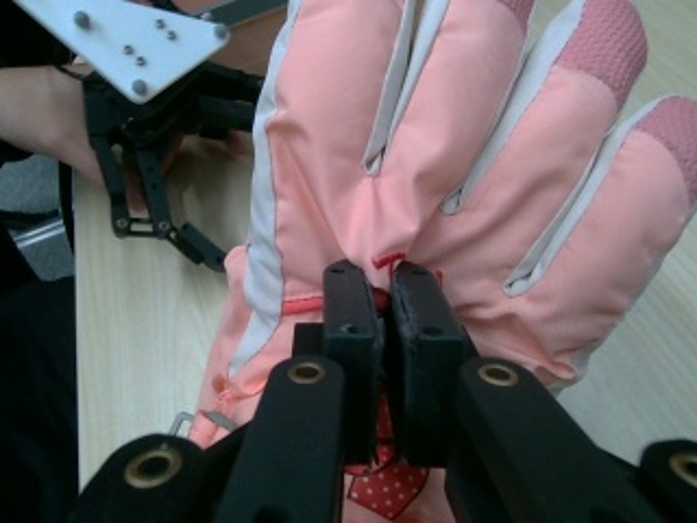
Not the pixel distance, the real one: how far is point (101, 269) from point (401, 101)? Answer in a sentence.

Taking depth into account, point (101, 269) and point (401, 101) are 28.5 cm apart.

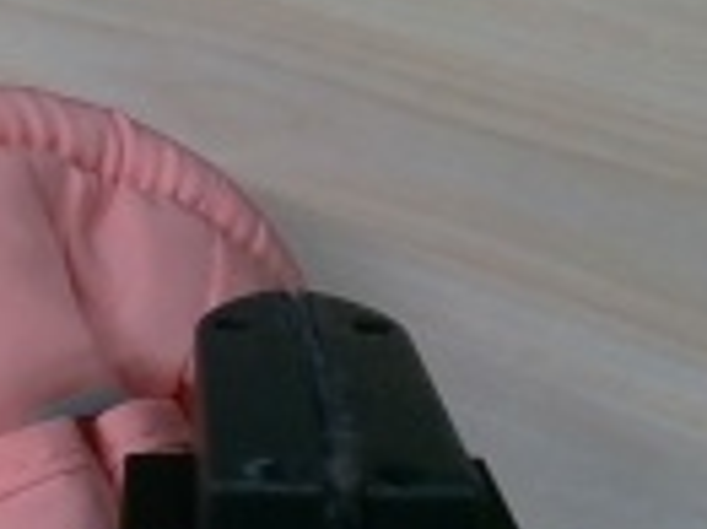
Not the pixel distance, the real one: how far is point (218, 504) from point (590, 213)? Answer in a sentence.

Taking depth into account, point (218, 504) and point (590, 213) are 10.1 cm apart.

